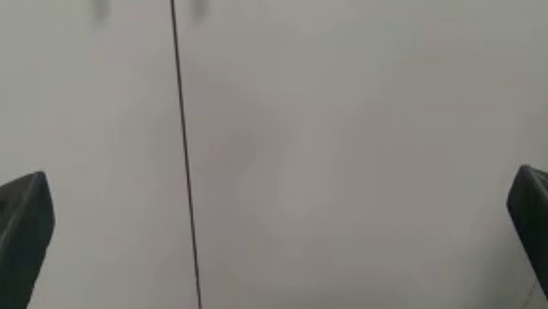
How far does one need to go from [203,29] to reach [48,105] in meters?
0.14

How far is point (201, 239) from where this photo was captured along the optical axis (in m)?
0.62

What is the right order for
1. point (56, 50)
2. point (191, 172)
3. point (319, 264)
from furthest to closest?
1. point (319, 264)
2. point (191, 172)
3. point (56, 50)

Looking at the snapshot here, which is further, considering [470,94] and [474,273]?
[474,273]

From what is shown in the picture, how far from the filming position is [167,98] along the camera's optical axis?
0.52 metres

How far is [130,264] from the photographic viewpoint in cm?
63.2

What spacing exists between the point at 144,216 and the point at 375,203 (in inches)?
8.71

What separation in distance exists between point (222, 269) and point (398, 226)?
0.18m

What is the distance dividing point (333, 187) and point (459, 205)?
0.13m

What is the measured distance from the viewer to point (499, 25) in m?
0.50

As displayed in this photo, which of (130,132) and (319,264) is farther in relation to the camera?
(319,264)

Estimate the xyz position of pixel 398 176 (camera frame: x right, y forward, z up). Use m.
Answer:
(0.112, 0.582, -0.021)

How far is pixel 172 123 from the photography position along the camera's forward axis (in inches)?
20.92

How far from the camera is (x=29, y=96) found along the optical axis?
0.51 metres

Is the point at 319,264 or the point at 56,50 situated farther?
the point at 319,264

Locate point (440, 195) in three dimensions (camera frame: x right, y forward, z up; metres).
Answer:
(0.155, 0.599, -0.040)

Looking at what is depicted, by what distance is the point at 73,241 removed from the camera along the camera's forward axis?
0.60 m

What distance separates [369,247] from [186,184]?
0.658 feet

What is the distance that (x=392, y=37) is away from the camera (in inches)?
19.61

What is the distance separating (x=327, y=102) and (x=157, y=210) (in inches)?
7.56

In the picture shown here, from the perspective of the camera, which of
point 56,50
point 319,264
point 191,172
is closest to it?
point 56,50

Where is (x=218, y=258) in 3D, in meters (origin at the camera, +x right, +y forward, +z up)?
(-0.059, 0.635, -0.108)

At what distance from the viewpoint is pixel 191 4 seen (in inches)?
18.51
